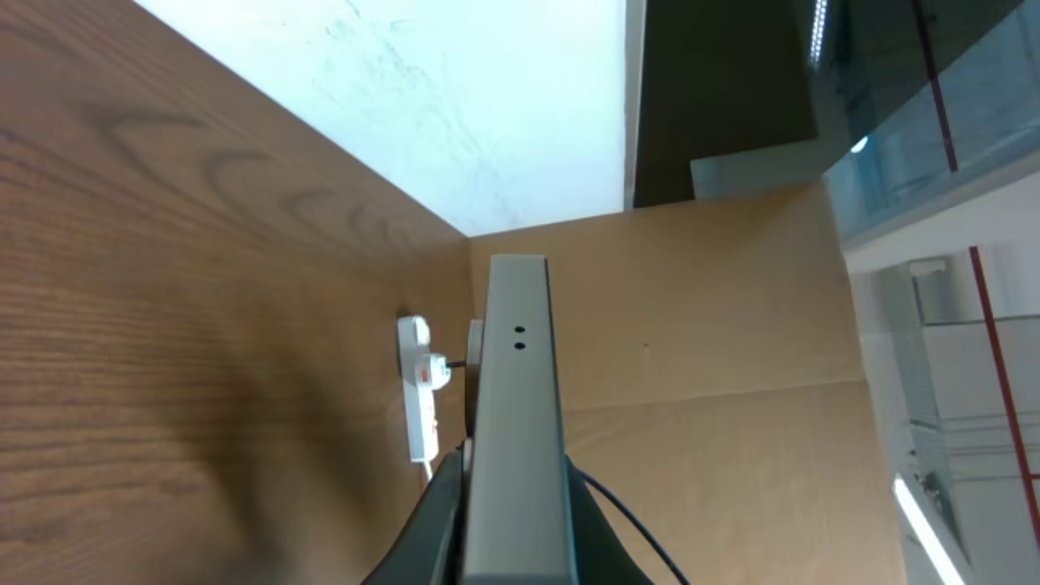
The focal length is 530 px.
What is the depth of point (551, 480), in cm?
7.6
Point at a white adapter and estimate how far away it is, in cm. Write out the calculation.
Location: (424, 366)
Opposite edges: (420, 317), (435, 457)
Span in the image = sqrt((435 - 420)**2 + (457 - 317)**2) = 141 px
Physical span ~ 20.6 cm
Depth = focal length * physical span / span in the image = 530 * 20.6 / 141 = 77.4 cm
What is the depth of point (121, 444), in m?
0.32
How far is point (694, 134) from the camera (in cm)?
93.5
